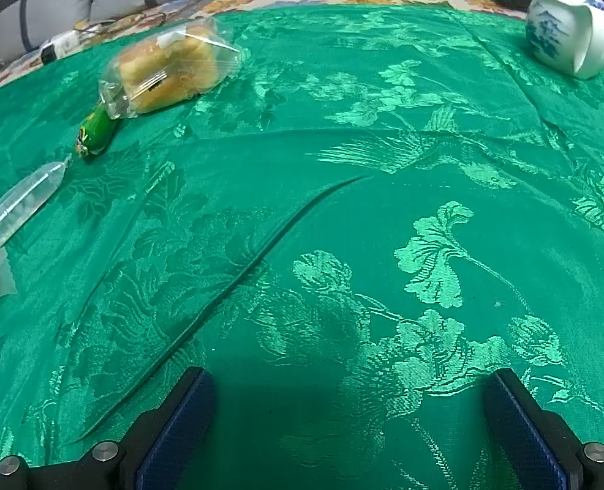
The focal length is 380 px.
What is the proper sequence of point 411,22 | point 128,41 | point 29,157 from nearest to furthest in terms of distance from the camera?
point 29,157 → point 411,22 → point 128,41

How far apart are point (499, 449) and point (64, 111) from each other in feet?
1.388

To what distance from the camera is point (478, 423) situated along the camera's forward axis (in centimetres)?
9.9

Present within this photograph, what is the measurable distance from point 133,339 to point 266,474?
0.072m

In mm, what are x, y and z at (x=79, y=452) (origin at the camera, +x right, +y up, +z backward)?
(-83, -71, -104)

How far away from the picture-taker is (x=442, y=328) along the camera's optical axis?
4.84 inches

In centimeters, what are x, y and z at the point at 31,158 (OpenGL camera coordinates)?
(-23.1, 7.6, -25.5)

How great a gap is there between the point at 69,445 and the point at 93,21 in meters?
1.440

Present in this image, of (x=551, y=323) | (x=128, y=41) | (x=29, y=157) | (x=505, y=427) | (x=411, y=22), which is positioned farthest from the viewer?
(x=128, y=41)

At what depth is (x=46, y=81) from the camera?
0.411 metres

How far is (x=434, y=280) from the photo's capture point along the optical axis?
0.137 m

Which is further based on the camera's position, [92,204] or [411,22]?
[411,22]

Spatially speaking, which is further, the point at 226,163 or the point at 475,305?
the point at 226,163

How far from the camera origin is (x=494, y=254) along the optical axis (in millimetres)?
141

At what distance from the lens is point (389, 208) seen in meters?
0.164

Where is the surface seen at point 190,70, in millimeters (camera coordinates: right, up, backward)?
(-82, 124, -242)

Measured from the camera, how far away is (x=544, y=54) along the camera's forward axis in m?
0.276

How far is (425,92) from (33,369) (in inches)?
10.96

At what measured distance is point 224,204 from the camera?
0.177 m

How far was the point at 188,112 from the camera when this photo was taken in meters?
0.247

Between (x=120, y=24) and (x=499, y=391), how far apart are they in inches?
48.91

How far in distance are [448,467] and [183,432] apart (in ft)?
0.252

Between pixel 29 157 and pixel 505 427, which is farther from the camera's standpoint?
pixel 29 157
